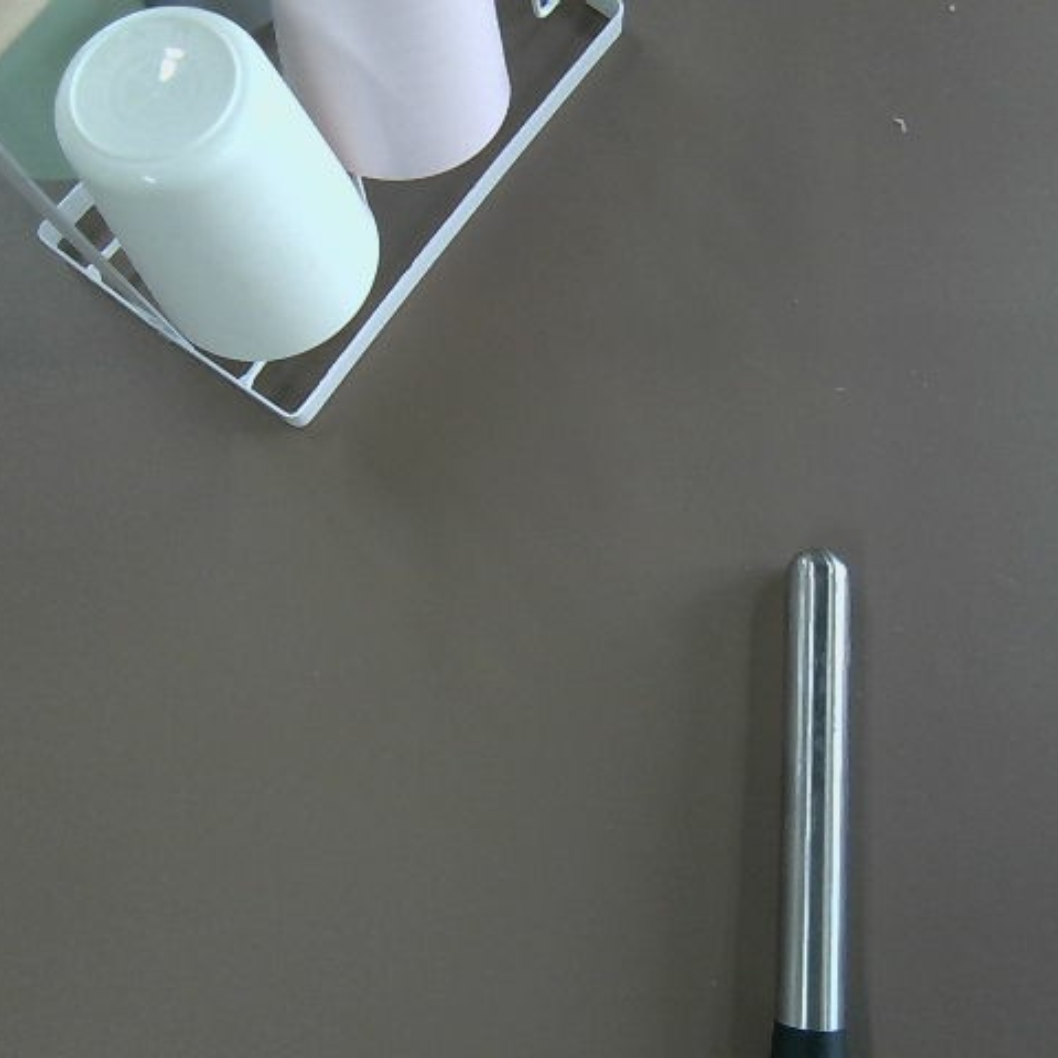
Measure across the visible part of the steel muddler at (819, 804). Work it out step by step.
Actual size ≈ 2.4 cm
Edges: (783, 804), (847, 805)
Size in pixels = √((847 − 783)² + (805 − 804)²) = 64 px
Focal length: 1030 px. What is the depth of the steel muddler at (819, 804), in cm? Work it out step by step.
Depth = focal length × actual size ÷ size in pixels = 1030 × 2.4 ÷ 64 = 38.6 cm
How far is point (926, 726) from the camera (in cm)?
40.3
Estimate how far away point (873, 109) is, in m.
0.448
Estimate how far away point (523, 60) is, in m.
0.445
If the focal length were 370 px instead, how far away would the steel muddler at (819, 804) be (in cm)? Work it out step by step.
Depth = focal length × actual size ÷ size in pixels = 370 × 2.4 ÷ 64 = 13.9 cm
